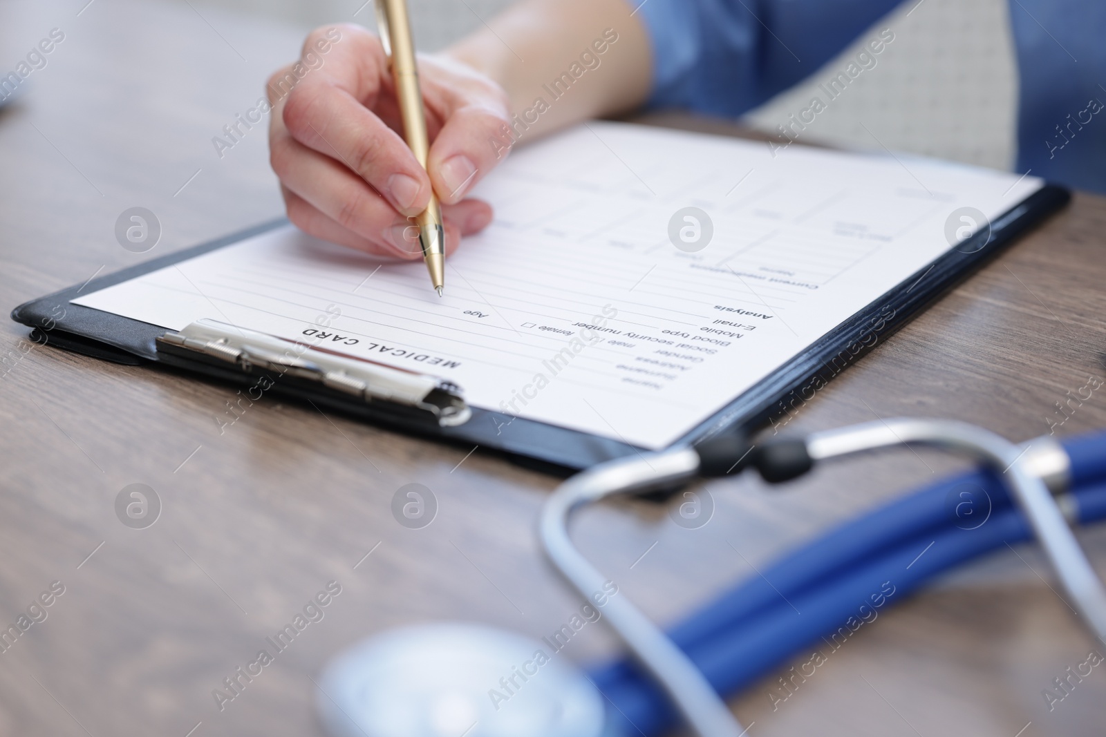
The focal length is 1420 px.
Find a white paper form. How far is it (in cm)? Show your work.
Location: (604, 275)
Edge pixels: (80, 302), (1042, 182)
Apparent size = sqrt((1042 - 80)^2 + (302 - 182)^2) = 969 px
True size ≈ 35.2 cm
Depth = focal length * true size / apparent size = 1420 * 35.2 / 969 = 51.6 cm
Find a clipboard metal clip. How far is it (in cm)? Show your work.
Location: (321, 368)
Edge pixels: (166, 333), (471, 412)
Apparent size = sqrt((471 - 166)^2 + (412 - 333)^2) = 315 px
True size ≈ 9.7 cm
Depth = focal length * true size / apparent size = 1420 * 9.7 / 315 = 43.7 cm
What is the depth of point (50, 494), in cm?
40.0
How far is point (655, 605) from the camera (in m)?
0.360
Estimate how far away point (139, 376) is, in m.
0.457
